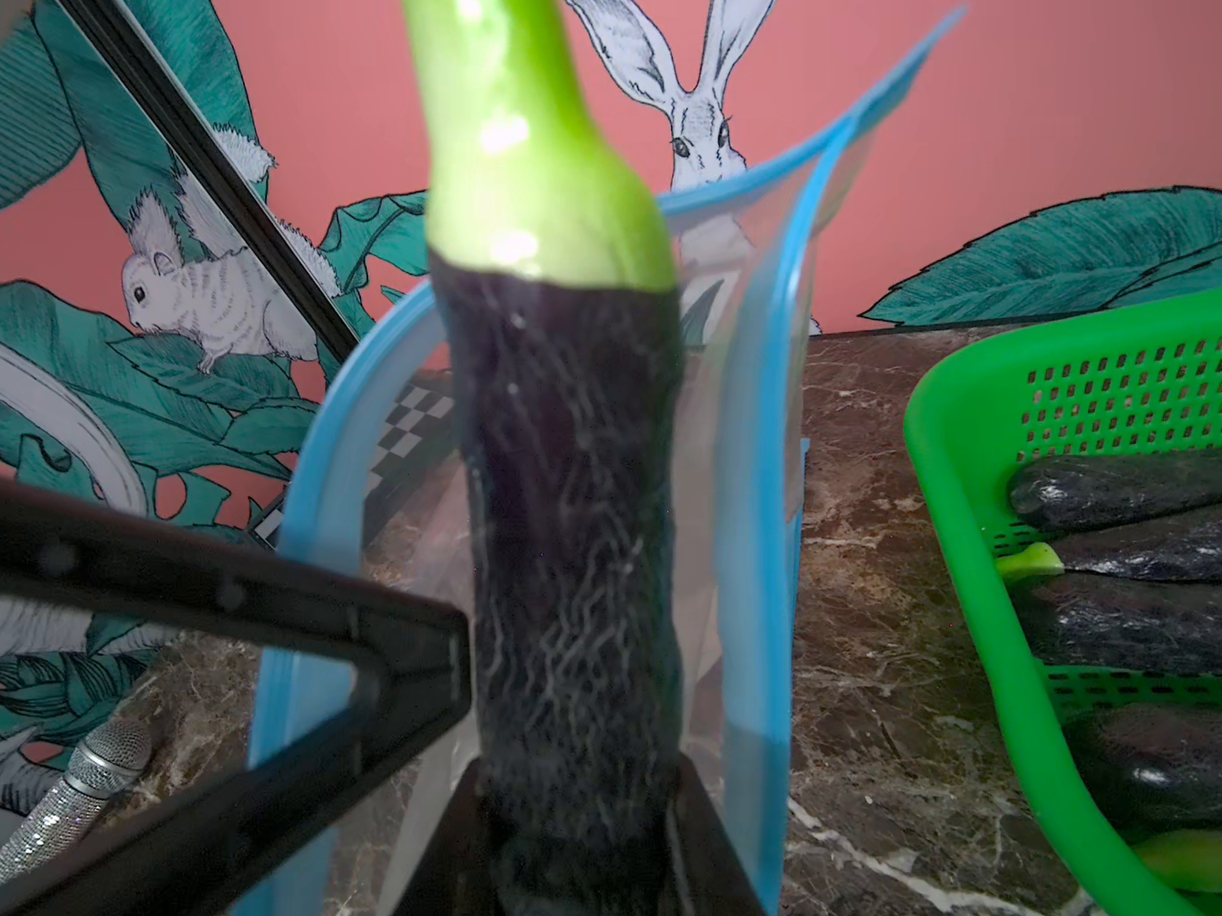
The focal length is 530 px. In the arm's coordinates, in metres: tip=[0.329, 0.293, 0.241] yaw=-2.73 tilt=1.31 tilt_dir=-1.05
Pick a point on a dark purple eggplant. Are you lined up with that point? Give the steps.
Dark purple eggplant: pixel (1177, 766)
Going straight down, the gripper lands at: (573, 778)
Gap right in the picture ≈ 0.173 m
Gap up in the picture ≈ 0.043 m
Picture right, in the arm's axes = (cos(yaw), sin(yaw)) = (cos(-2.73), sin(-2.73)) = (-0.916, -0.400)
Picture up, in the arm's axes = (-sin(yaw), cos(yaw)) = (0.400, -0.916)
Move = gap right × picture right + gap up × picture up = 0.173 × (-0.916, -0.400) + 0.043 × (0.400, -0.916) = (-0.141, -0.109) m
Goal = tip + move = (0.329, 0.293) + (-0.141, -0.109) = (0.188, 0.184) m
Length of the move = √((-0.141)² + (-0.109)²) = 0.178 m
Lined up (within 0.02 m)? 0.178 ≥ 0.02, so no
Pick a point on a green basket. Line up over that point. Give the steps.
Green basket: pixel (1140, 359)
Going straight down, the gripper lands at: (573, 778)
Gap right in the picture ≈ 0.250 m
Gap up in the picture ≈ 0.198 m
Picture right, in the arm's axes = (cos(yaw), sin(yaw)) = (cos(-2.73), sin(-2.73)) = (-0.916, -0.400)
Picture up, in the arm's axes = (-sin(yaw), cos(yaw)) = (0.400, -0.916)
Move = gap right × picture right + gap up × picture up = 0.250 × (-0.916, -0.400) + 0.198 × (0.400, -0.916) = (-0.150, -0.281) m
Goal = tip + move = (0.329, 0.293) + (-0.150, -0.281) = (0.179, 0.012) m
Length of the move = √((-0.150)² + (-0.281)²) = 0.319 m
Lined up to begin with (within 0.02 m)? 0.319 ≥ 0.02, so no
